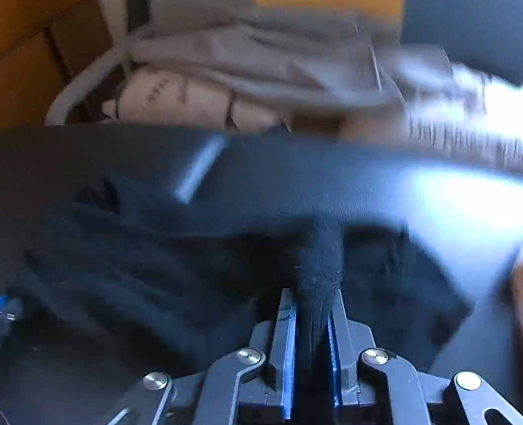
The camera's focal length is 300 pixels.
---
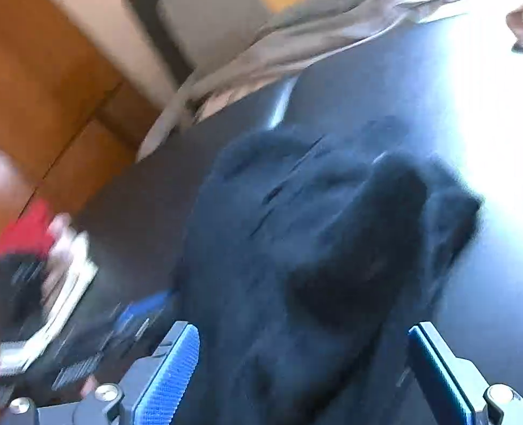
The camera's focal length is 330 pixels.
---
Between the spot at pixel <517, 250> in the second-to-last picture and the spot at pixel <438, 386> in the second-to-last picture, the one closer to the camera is the spot at pixel <438, 386> in the second-to-last picture.
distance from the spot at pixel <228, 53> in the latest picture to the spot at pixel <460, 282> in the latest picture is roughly 1.089 m
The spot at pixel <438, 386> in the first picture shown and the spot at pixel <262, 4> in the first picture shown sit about 0.850 m from each other.
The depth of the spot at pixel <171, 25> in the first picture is 0.789 m.
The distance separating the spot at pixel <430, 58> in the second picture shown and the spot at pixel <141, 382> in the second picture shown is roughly 0.399 m.
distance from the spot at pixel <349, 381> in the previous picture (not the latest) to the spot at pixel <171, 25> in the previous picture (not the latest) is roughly 1.008 m
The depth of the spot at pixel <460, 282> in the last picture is 0.163 m.
